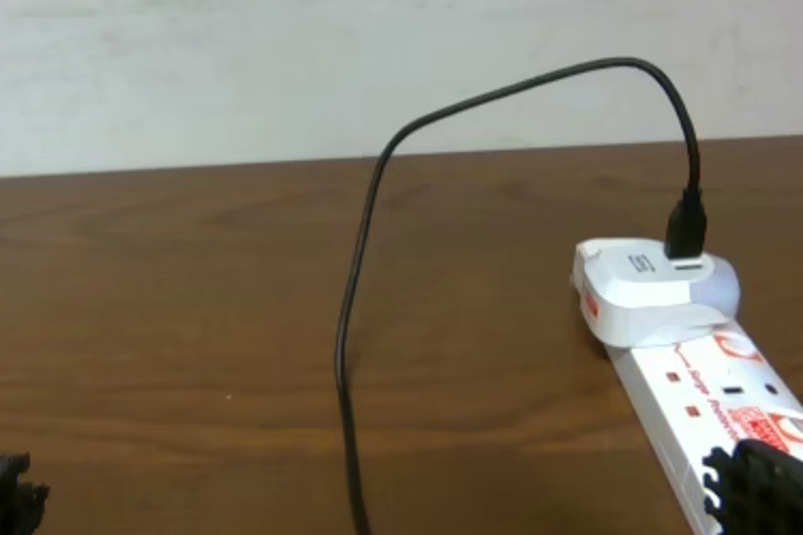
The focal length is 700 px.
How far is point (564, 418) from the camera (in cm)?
33.1
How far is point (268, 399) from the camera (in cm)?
35.7
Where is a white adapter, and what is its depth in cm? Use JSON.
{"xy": [711, 396], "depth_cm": 30.1}
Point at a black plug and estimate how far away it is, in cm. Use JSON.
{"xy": [688, 221], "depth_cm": 33.0}
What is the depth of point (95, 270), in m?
0.482
